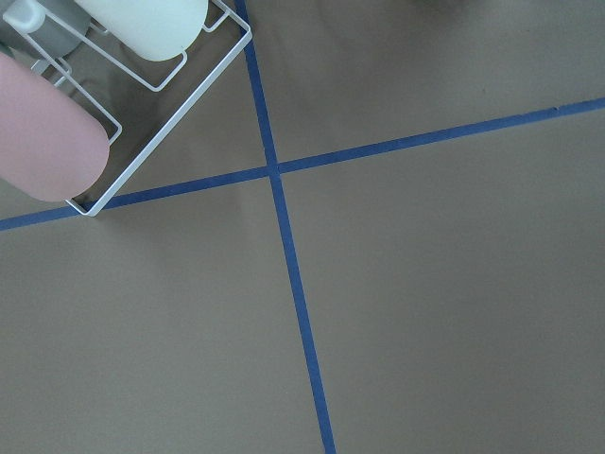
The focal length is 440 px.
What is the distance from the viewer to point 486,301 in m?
0.393

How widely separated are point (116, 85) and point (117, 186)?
0.094 meters

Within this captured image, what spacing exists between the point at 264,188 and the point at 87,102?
0.593 ft

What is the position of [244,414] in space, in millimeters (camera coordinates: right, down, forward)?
(-52, 164, 389)

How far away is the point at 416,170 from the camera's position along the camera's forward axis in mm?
400

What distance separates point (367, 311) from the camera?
1.291ft

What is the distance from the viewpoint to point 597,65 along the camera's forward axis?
1.325ft

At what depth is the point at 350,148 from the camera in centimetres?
40.2

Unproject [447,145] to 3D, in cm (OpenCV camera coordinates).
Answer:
(13.2, -7.7, 40.1)

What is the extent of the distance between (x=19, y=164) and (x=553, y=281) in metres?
0.434

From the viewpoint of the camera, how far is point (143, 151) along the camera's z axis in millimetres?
392

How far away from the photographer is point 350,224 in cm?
39.8

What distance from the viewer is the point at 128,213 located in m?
0.400

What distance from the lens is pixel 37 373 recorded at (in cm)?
39.2

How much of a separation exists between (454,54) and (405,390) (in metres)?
0.308

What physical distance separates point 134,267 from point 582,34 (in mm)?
465

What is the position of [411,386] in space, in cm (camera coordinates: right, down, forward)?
(9.6, 13.9, 39.0)

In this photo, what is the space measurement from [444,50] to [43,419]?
0.494 metres
